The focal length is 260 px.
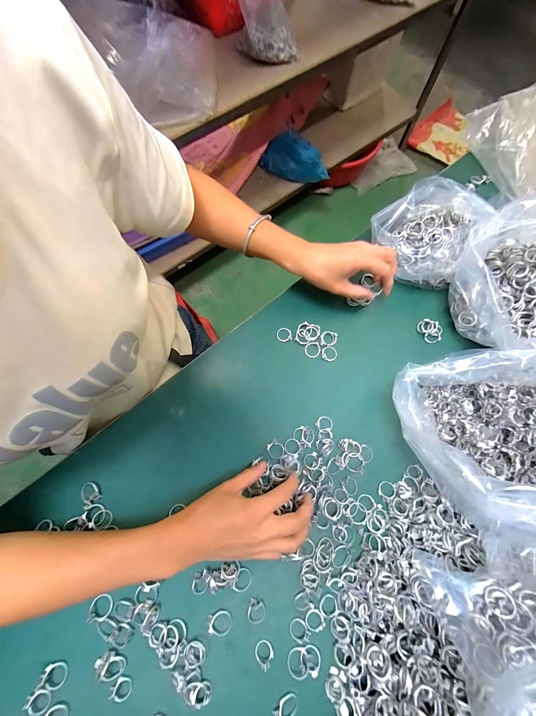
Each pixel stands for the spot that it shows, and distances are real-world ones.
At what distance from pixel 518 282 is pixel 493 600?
14.19 inches

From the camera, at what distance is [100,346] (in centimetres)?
21.0

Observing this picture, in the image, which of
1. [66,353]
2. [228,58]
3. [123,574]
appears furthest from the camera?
[228,58]

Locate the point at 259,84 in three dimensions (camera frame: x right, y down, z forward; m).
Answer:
(-0.022, -0.721, 0.683)

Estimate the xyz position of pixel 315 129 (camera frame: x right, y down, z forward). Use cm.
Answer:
(20.8, -99.4, 112.5)

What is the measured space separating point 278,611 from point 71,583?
0.212 metres

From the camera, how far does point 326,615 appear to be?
0.942ft

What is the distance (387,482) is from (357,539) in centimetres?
7.6

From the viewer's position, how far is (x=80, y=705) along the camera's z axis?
0.862 feet

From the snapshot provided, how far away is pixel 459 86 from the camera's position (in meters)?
1.474

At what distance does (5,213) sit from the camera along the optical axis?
14.5 centimetres

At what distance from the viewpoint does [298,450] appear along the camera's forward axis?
0.331 metres

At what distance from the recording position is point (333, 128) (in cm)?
114.8

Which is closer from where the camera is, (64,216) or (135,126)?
(64,216)

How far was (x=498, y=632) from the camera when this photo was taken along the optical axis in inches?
8.55

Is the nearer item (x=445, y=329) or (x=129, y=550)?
(x=129, y=550)

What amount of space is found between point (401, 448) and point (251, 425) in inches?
7.94

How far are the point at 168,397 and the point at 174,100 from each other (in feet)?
2.519

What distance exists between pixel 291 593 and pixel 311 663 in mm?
63

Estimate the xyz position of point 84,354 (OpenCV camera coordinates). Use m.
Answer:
(-0.143, -0.003, 0.202)

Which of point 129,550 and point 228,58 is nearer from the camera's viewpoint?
point 129,550

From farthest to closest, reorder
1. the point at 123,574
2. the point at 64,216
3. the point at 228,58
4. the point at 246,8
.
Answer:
the point at 228,58, the point at 246,8, the point at 123,574, the point at 64,216

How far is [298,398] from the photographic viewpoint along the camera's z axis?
0.352 meters
